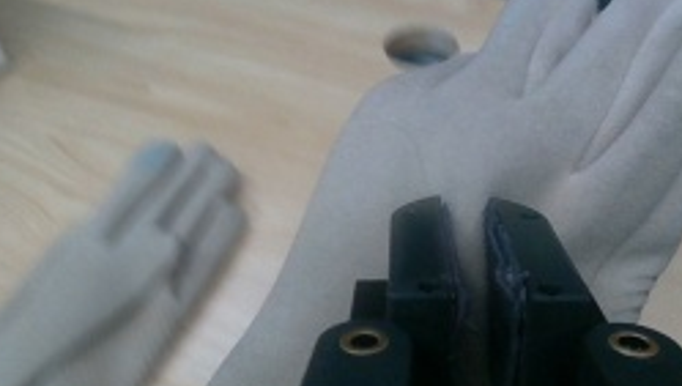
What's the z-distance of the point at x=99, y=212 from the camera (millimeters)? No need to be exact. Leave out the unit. 290
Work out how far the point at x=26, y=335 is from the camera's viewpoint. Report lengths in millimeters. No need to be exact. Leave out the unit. 267
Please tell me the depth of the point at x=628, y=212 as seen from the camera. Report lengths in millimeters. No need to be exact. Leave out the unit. 125
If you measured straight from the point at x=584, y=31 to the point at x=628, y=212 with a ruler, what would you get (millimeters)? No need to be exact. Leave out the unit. 56
